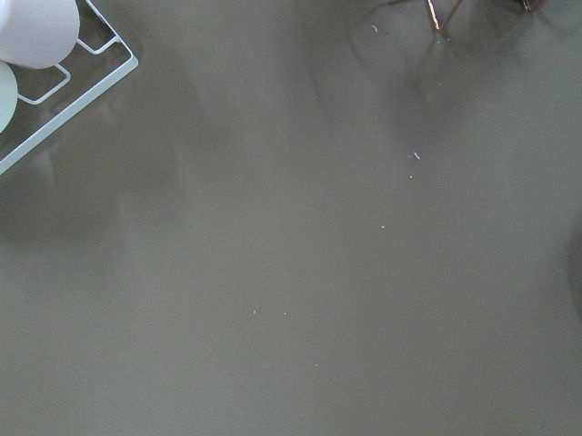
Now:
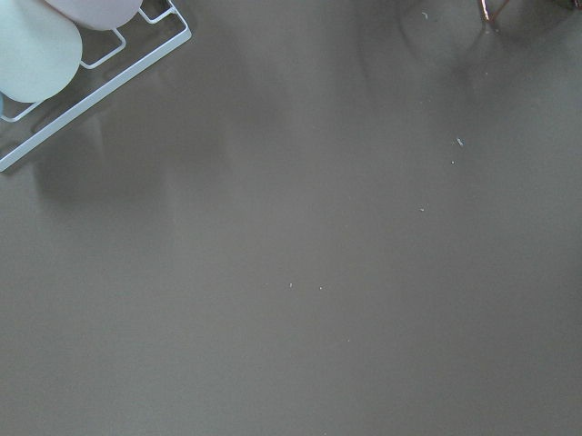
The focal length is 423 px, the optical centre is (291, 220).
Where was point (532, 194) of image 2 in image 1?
[493, 204]
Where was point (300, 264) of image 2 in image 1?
[262, 291]
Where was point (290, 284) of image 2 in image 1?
[253, 312]
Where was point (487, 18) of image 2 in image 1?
[438, 27]
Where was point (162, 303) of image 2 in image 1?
[124, 340]
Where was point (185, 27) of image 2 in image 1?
[131, 55]
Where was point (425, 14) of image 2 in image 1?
[374, 28]
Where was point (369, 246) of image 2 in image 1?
[331, 267]
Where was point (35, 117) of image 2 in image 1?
out of view
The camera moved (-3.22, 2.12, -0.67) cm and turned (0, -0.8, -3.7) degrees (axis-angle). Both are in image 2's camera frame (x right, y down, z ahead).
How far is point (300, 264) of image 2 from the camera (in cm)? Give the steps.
In image 1: (262, 291)
Lens distortion: small
Corrected for the turn = (262, 291) rotated by (0, 0.8, 3.7) degrees = (263, 289)
Parallax in x = 263 - 300 = -37 px
Pixels from centre = 263 - 291 = -28 px
Depth = (focal length * move right - pixels from centre * move ahead) / parallax = (423 * (-3.22) - (-28) * (-0.67)) / (-37) = (-1362.06 - 18.76) / (-37) = -1380.82 / (-37) = 37.3 cm
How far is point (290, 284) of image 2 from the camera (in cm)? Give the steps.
In image 1: (253, 312)
Lens distortion: small
Corrected for the turn = (253, 312) rotated by (0, 0.8, 3.7) degrees = (253, 309)
Parallax in x = 253 - 290 = -37 px
Pixels from centre = 253 - 291 = -38 px
Depth = (focal length * move right - pixels from centre * move ahead) / parallax = (423 * (-3.22) - (-38) * (-0.67)) / (-37) = (-1362.06 - 25.46) / (-37) = -1387.52 / (-37) = 37.5 cm
